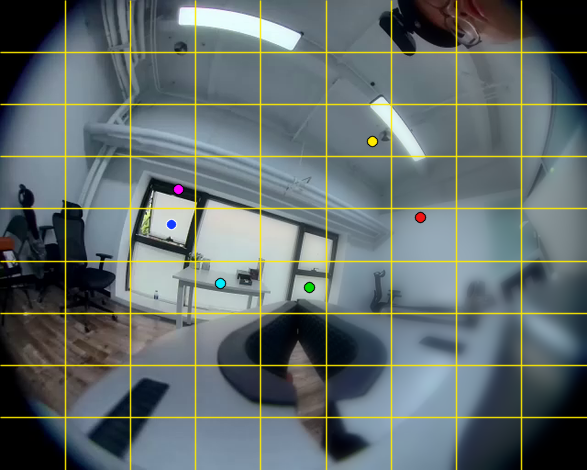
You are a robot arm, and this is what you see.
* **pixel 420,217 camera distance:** 2.32 m.
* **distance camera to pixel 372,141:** 2.04 m.
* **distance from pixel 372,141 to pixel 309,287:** 2.99 m.
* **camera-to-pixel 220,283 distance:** 1.13 m.
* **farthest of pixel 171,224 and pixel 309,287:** Pixel 309,287.
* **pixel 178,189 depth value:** 1.63 m.
